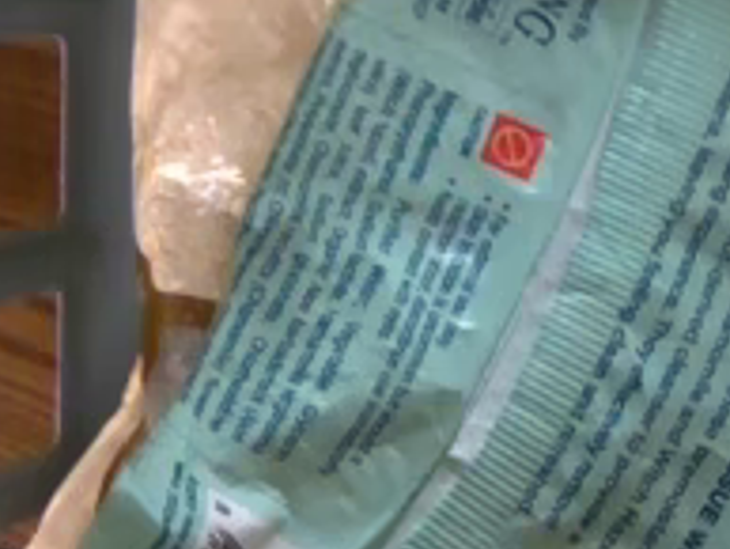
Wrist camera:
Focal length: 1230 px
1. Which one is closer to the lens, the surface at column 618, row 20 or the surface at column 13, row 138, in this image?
the surface at column 618, row 20
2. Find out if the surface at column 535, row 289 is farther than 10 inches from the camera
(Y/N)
N
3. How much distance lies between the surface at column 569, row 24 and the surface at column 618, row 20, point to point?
0.2 inches
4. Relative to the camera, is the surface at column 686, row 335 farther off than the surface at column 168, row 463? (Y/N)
N
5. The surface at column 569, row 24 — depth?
4.4 inches
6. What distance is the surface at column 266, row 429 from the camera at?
5.0 inches
